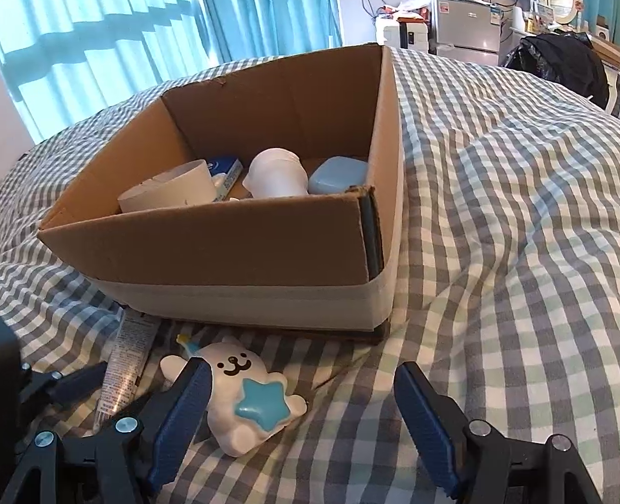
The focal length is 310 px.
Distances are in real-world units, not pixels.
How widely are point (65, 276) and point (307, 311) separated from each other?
0.796ft

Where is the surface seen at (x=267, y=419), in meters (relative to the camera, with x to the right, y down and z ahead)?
(-0.020, 0.079, 0.131)

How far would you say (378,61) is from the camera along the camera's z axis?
19.9 cm

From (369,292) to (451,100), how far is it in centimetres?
34.6

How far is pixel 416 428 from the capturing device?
0.082 meters

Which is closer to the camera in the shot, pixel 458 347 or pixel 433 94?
pixel 458 347

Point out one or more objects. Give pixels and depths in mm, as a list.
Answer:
- cardboard box (254,246): 109 mm
- white seal toy (244,397): 133 mm

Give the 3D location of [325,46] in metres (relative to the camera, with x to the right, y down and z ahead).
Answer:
(0.117, -1.485, 1.871)

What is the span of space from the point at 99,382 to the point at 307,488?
158 mm

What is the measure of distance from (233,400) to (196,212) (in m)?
0.089

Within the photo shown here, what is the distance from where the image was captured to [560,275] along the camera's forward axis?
13.3cm

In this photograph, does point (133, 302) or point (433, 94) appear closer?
point (133, 302)

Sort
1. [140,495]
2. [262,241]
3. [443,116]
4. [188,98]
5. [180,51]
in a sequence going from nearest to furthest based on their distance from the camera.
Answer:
1. [140,495]
2. [262,241]
3. [188,98]
4. [443,116]
5. [180,51]

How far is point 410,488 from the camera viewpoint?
8.6 centimetres

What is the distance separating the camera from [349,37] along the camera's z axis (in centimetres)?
171.3

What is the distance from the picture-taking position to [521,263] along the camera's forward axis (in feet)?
0.545

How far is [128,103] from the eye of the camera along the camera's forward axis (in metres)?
0.555

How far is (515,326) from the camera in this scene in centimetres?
12.3
